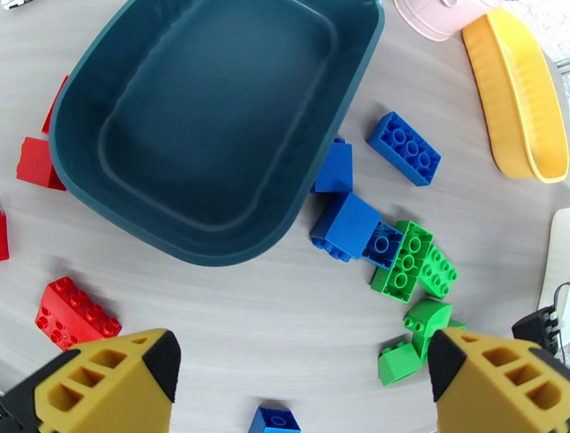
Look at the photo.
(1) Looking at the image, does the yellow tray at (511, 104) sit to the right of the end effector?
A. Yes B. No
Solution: A
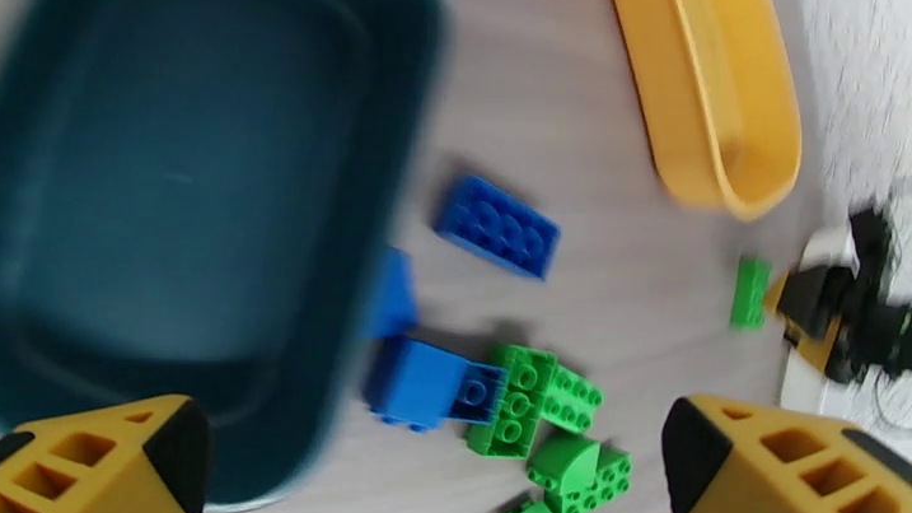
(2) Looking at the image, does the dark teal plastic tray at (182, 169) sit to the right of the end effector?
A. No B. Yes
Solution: A
